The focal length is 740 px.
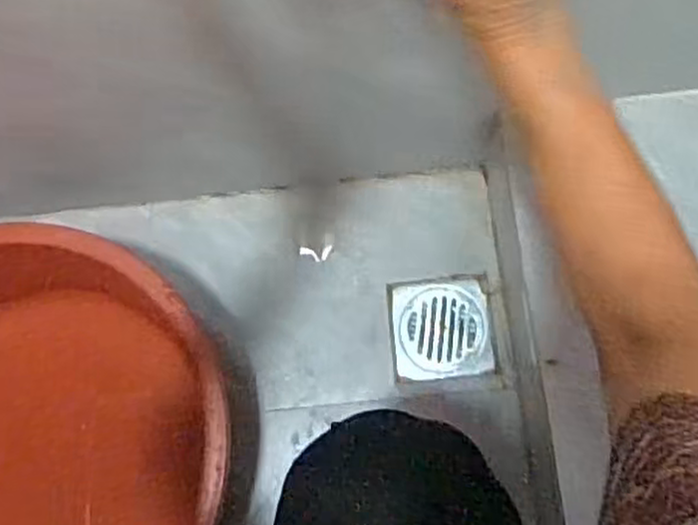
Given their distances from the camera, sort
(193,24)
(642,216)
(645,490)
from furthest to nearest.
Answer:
1. (193,24)
2. (642,216)
3. (645,490)

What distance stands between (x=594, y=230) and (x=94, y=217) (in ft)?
1.91

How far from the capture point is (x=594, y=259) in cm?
36.3

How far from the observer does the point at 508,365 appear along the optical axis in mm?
749

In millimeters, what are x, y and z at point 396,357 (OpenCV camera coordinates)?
(50, 95, 758)

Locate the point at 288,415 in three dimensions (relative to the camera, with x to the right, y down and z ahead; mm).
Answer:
(-58, 150, 753)

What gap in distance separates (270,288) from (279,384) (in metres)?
0.10

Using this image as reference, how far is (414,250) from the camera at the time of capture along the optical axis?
77.4 centimetres

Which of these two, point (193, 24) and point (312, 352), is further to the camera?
point (312, 352)

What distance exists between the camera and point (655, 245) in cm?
35.2

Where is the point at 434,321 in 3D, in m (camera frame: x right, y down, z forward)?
(0.089, 0.059, 0.765)

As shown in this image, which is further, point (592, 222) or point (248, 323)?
point (248, 323)

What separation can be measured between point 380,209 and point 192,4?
349mm

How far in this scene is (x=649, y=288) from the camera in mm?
346

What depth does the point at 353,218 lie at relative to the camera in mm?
784

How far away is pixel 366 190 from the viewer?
784 millimetres

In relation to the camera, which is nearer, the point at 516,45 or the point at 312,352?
the point at 516,45

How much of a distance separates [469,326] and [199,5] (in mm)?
428

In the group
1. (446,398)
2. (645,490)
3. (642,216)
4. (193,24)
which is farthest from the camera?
(446,398)

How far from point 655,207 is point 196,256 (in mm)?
526

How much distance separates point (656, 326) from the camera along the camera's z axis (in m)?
0.34

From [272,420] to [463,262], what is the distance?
0.820ft

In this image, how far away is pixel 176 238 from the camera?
0.79 metres
